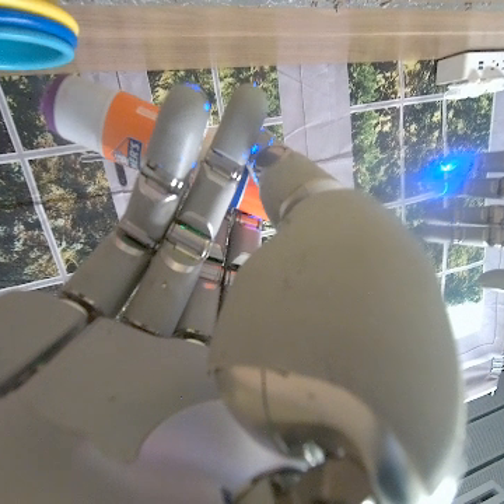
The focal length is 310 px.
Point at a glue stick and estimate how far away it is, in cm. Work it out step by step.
Pixel: (105, 119)
Endpoints: (84, 145), (108, 89)
Size in the image = sqrt((108 - 84)^2 + (145 - 89)^2) = 61 px
Actual size ≈ 2.2 cm
Depth = focal length * actual size / size in the image = 310 * 2.2 / 61 = 11.2 cm
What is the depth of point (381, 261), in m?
0.061
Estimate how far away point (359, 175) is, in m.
0.670
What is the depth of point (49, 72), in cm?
46.2
